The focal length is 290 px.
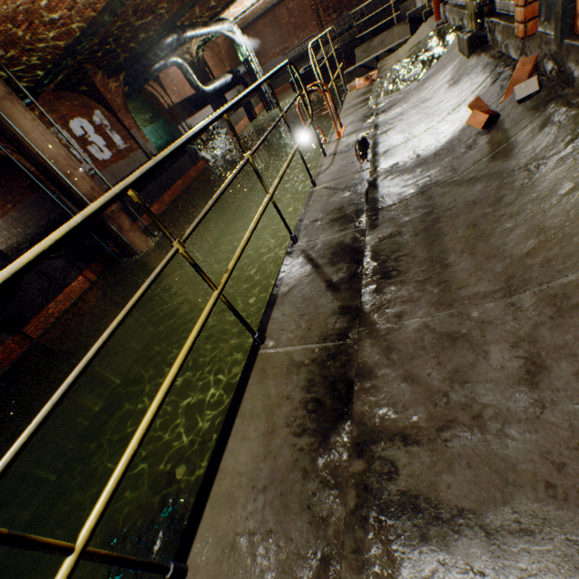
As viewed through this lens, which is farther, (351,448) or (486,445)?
(351,448)

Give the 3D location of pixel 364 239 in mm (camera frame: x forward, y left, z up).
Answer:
(2469, -636, 428)

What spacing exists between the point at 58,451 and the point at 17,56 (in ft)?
37.6

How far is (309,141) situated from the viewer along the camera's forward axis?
25781 mm

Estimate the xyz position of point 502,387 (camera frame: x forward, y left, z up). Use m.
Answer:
(1.08, -0.80, -0.37)

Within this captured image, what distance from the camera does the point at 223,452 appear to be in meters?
1.64

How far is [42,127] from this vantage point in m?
8.26

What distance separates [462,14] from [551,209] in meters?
4.37

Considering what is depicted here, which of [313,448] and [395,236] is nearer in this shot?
[313,448]

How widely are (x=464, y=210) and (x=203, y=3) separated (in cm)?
1833

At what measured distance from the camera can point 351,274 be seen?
2217 millimetres

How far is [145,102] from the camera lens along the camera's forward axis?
19.0m

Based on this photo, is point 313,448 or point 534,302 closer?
point 534,302

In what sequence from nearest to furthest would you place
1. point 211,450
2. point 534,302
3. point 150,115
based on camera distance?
point 534,302 < point 211,450 < point 150,115

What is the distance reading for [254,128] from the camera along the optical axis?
77.0 ft

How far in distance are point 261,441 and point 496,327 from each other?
1280 mm

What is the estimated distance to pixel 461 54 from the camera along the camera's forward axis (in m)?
3.53

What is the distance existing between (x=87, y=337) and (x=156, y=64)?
14.6 metres

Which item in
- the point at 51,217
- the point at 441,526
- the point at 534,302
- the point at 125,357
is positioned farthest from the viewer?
the point at 51,217

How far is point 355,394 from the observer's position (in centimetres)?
140

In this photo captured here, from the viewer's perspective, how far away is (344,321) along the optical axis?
1.91m

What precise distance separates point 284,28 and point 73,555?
116 feet

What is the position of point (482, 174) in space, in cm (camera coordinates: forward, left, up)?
(195, -130, 78)
